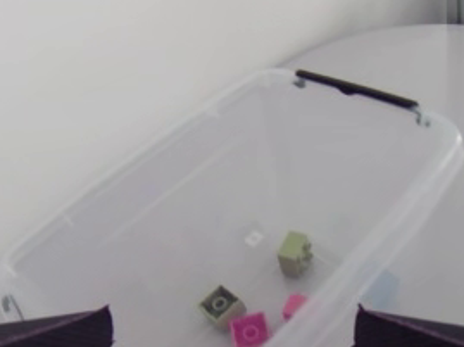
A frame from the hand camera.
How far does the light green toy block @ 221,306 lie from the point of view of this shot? 35.7cm
